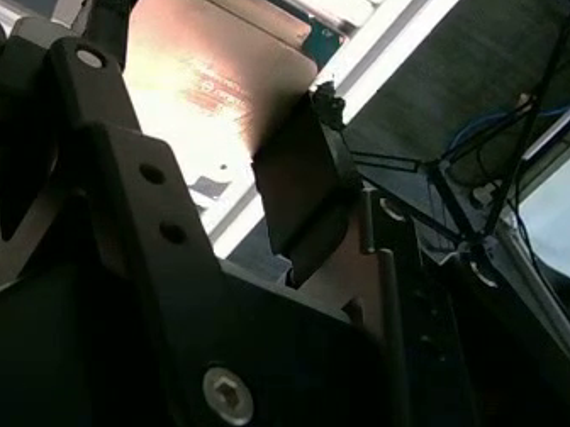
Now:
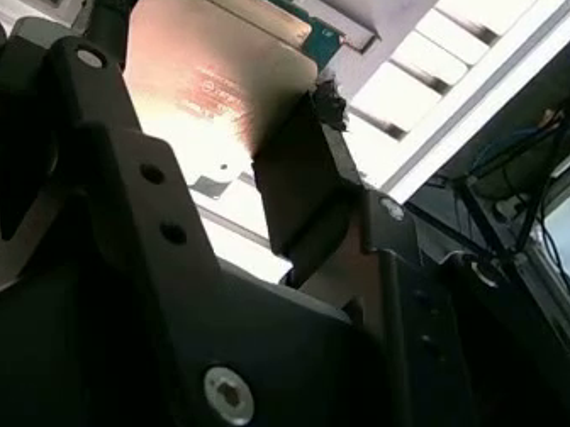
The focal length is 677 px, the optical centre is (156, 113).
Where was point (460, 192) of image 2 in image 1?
[432, 176]
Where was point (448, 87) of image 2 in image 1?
[356, 29]
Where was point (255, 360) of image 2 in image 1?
on the gripper
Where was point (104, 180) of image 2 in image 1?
on the gripper
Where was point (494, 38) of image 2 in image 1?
out of view
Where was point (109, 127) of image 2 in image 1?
on the gripper
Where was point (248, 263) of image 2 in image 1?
hidden
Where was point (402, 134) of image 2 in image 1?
hidden
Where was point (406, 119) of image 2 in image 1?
hidden
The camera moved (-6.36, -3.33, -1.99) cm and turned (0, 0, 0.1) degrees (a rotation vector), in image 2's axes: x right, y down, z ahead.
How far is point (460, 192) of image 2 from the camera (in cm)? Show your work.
In image 1: (432, 176)
Lens distortion: small
Corrected for the turn = (432, 176) rotated by (0, 0, -0.1) degrees = (432, 176)
Parallax in x = 432 − 460 = -28 px
Pixels from centre = 432 − 156 = 276 px
Depth = (focal length × move right − pixels from centre × move ahead) ÷ parallax = (677 × (-6.36) − 276 × (-1.99)) ÷ (-28) = (-4305.72 − (-549.24)) ÷ (-28) = -3756.48 ÷ (-28) = 134.2 cm
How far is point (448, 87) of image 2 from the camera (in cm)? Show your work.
In image 1: (356, 29)
Lens distortion: small
Corrected for the turn = (356, 29) rotated by (0, 0, -0.1) degrees = (356, 29)
Parallax in x = 356 − 448 = -92 px
Pixels from centre = 356 − 156 = 200 px
Depth = (focal length × move right − pixels from centre × move ahead) ÷ parallax = (677 × (-6.36) − 200 × (-1.99)) ÷ (-92) = (-4305.72 − (-398)) ÷ (-92) = -3907.72 ÷ (-92) = 42.5 cm
